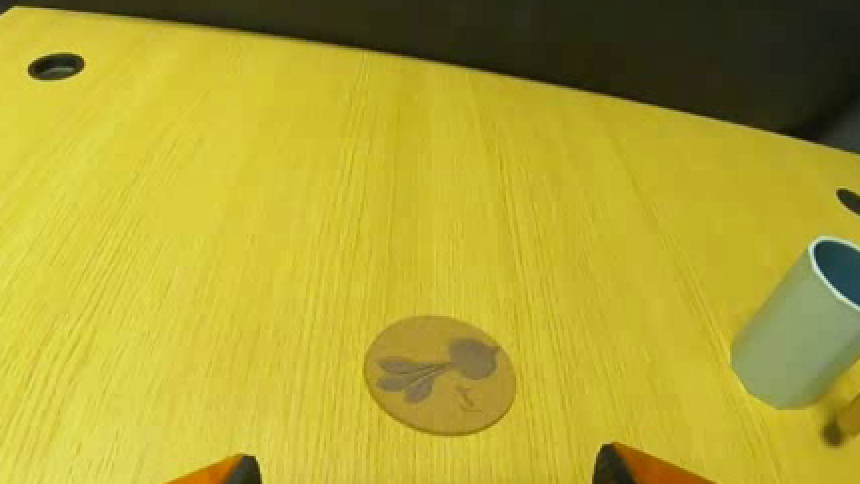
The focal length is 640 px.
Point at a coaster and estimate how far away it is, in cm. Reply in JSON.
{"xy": [439, 373], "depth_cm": 33.3}
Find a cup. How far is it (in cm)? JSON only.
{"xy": [829, 313], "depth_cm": 29.4}
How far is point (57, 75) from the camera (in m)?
0.497
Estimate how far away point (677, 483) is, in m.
0.125
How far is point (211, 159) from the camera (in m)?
0.448
